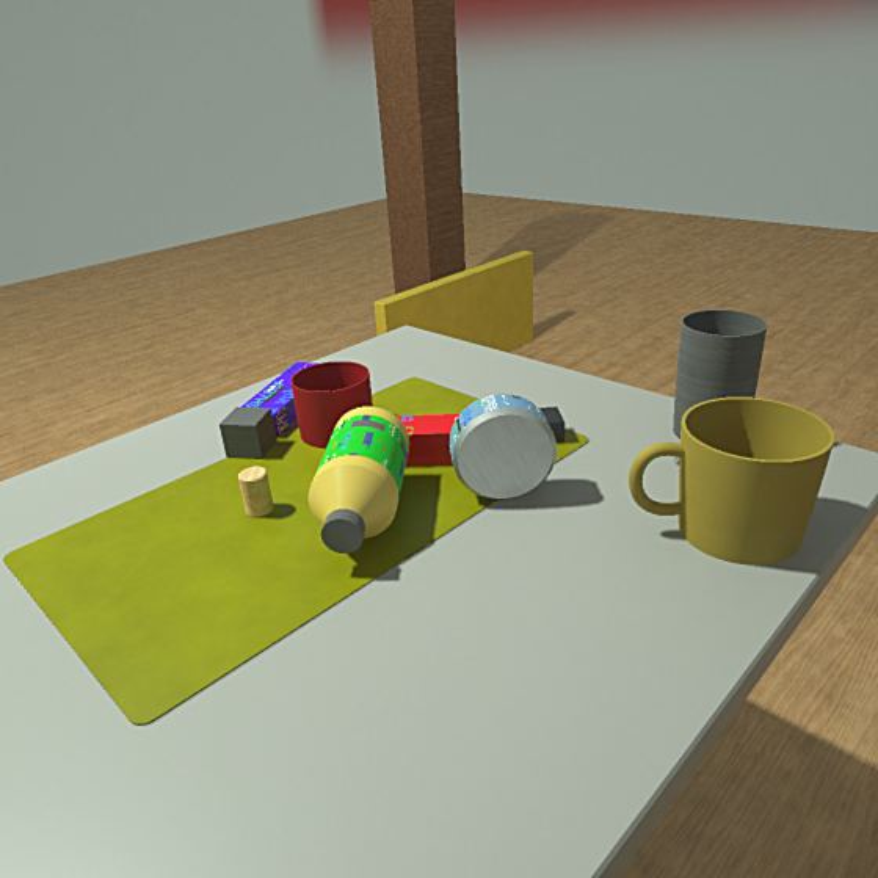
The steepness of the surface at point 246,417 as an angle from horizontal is 2°.
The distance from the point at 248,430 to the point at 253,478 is 10.3 cm.
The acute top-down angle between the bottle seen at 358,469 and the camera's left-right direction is 86°.
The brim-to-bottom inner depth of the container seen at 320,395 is 5.8 cm.
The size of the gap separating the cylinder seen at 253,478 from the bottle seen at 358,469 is 4.5 cm.
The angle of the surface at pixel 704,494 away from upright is 4°.
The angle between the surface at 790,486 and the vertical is 3°.
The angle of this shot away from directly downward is 62°.
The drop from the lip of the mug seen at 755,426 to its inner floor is 8.6 cm.
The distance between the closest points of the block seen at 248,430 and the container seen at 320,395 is 2.3 cm.
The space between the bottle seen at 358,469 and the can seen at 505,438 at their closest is 3.7 cm.
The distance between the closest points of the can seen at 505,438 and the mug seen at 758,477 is 7.0 cm.
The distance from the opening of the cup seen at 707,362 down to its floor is 10.7 cm.
